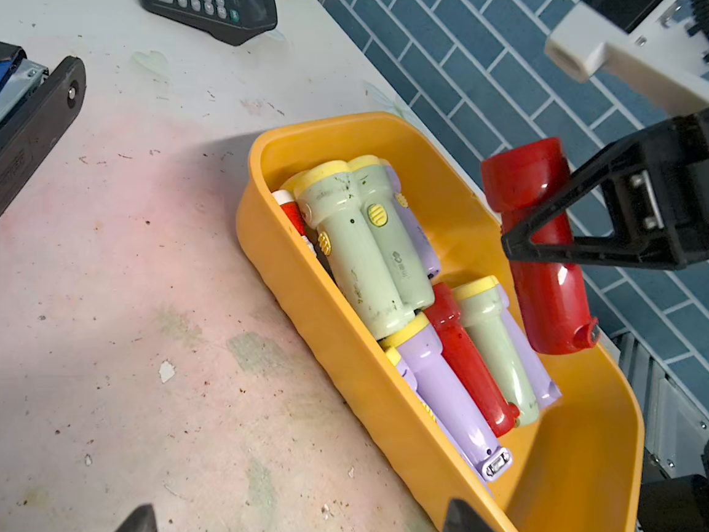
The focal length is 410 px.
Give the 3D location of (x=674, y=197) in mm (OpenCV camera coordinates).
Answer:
(149, -30, 219)

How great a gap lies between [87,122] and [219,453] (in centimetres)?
24.5

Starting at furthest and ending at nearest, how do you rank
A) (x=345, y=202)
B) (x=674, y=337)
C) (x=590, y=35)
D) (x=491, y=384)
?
(x=674, y=337) > (x=491, y=384) > (x=345, y=202) > (x=590, y=35)

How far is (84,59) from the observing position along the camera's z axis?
1.047 ft

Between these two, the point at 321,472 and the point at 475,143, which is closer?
the point at 321,472

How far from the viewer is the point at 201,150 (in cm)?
34.3

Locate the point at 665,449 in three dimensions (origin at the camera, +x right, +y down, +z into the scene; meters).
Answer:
(0.367, 0.206, 0.549)

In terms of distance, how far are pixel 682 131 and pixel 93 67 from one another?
0.397 meters

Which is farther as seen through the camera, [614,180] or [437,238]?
[437,238]

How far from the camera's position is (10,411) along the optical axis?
0.591ft

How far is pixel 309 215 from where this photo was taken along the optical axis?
11.68 inches

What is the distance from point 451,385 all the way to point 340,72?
44.1 centimetres

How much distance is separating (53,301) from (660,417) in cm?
69.1

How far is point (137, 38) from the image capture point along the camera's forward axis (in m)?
0.370

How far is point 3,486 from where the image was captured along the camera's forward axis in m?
0.166

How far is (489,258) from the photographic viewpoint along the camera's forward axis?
44.2cm

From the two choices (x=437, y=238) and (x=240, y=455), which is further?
(x=437, y=238)

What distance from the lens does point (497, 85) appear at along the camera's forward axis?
0.650 meters

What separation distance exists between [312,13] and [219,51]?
256mm

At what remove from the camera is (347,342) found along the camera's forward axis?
10.40 inches

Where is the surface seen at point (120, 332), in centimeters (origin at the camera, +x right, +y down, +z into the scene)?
(-14.1, 3.7, 23.0)

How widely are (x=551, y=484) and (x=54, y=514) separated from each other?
36.4cm

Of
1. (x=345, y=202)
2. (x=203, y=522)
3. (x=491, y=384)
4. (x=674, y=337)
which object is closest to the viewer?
(x=203, y=522)
